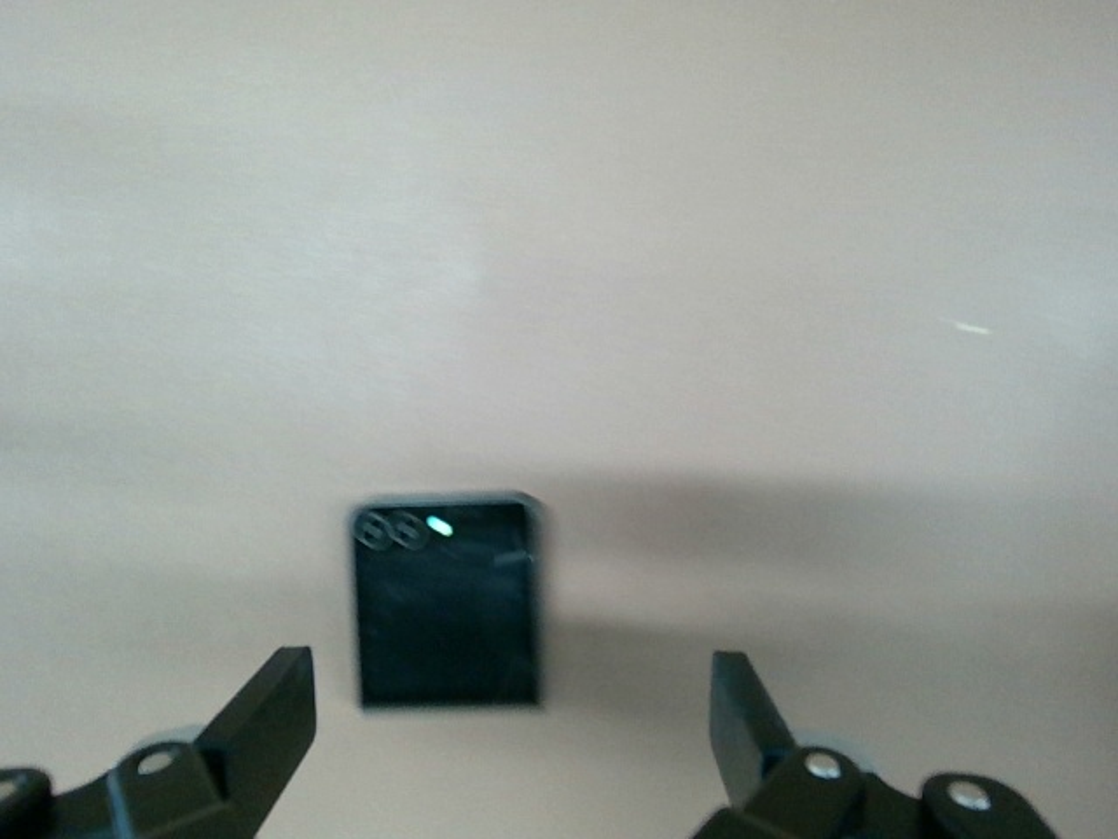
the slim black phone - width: 7.2 cm
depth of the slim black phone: 26.4 cm
